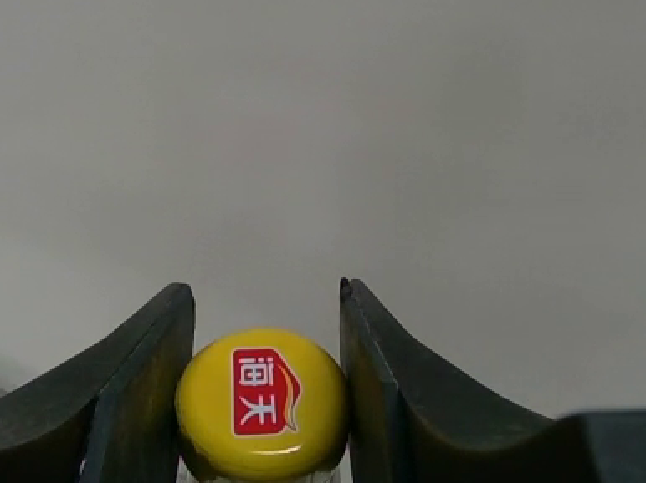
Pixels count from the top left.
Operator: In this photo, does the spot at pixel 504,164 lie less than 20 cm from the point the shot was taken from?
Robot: No
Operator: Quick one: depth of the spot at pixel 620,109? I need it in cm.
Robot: 23.3
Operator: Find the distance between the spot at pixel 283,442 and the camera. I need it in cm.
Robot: 11.7
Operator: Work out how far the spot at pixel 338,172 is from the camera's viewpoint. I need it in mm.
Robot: 296
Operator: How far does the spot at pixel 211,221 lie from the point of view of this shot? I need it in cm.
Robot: 34.7
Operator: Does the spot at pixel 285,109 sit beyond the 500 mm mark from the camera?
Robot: No
